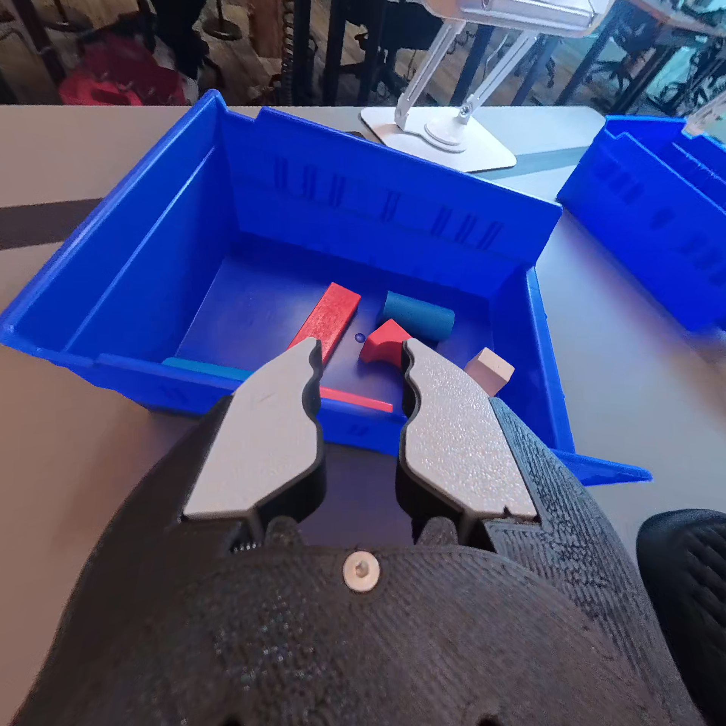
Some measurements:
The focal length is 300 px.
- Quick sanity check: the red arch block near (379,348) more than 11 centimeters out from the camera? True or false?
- true
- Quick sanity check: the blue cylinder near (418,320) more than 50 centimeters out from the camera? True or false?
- false
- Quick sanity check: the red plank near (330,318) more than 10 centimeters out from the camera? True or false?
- true
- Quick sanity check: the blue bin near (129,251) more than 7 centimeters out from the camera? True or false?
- true
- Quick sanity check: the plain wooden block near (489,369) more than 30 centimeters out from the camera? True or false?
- false
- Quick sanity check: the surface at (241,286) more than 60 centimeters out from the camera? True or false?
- false
